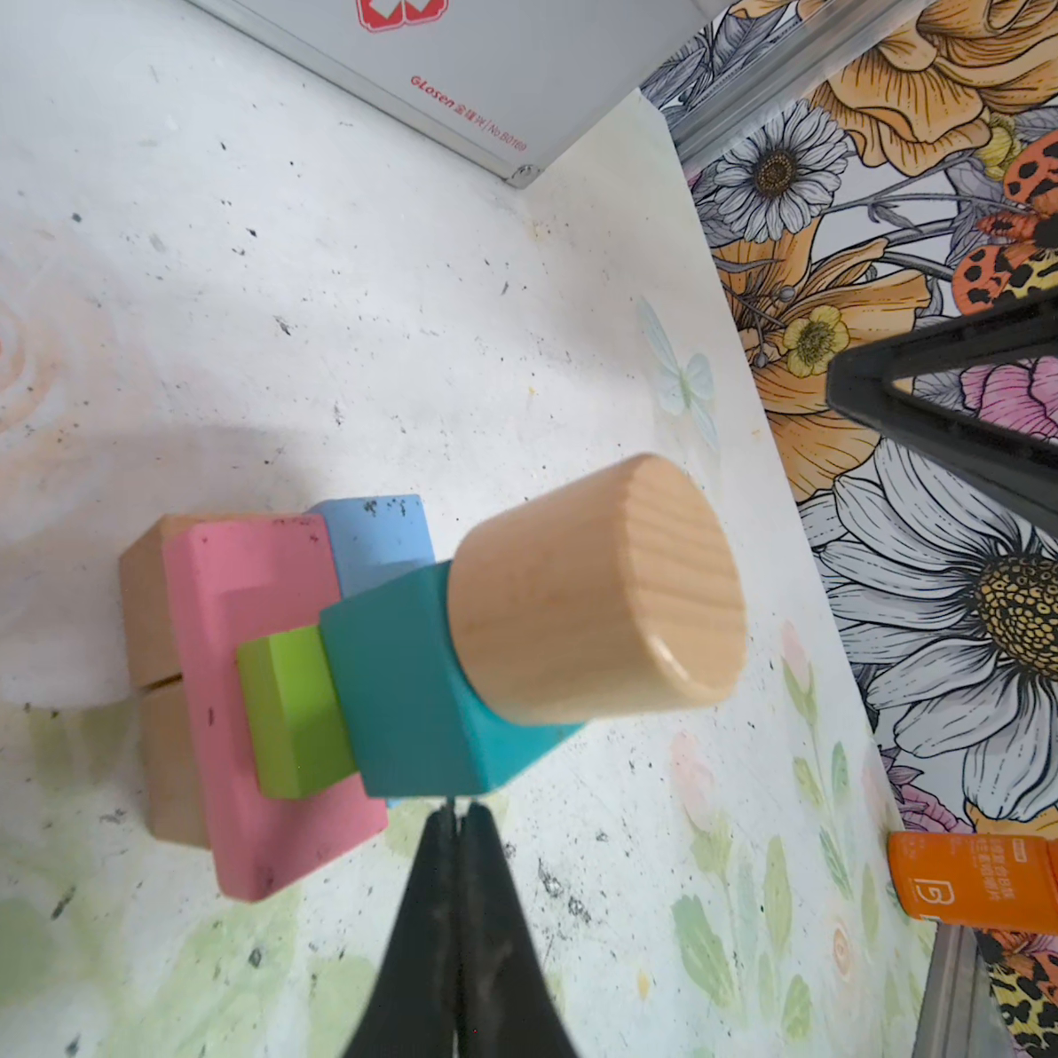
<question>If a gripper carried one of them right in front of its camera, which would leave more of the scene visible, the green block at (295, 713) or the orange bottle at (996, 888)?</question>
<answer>the green block</answer>
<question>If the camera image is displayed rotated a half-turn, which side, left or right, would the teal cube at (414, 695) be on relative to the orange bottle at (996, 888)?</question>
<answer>right</answer>
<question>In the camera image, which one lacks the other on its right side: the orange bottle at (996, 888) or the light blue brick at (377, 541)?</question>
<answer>the orange bottle</answer>
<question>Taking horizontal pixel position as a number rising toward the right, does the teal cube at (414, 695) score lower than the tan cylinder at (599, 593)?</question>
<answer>yes</answer>
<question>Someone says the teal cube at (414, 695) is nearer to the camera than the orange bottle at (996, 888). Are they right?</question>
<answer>yes</answer>
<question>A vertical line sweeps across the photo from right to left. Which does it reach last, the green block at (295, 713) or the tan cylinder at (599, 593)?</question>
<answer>the green block</answer>
